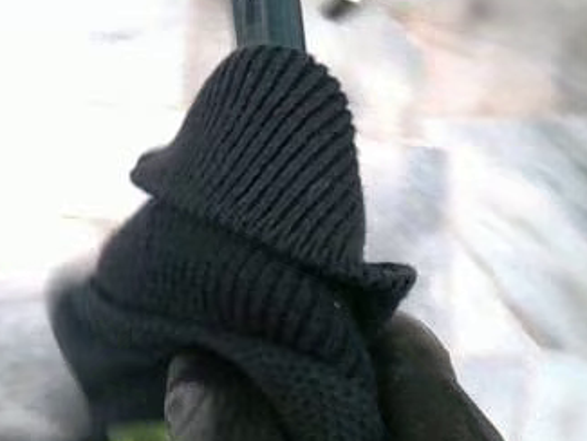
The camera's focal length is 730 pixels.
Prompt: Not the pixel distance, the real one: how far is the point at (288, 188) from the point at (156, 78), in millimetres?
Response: They're about 854 mm apart.

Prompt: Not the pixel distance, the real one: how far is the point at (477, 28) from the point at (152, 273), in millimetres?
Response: They're about 1017 mm apart.

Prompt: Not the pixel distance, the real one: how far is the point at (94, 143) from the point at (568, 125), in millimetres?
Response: They're about 611 mm apart.

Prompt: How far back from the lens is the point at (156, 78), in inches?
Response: I'd say 35.4 in.

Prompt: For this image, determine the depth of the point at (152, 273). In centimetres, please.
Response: Roughly 8.4 cm.

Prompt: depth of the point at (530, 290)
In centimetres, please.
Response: 89.9 cm.

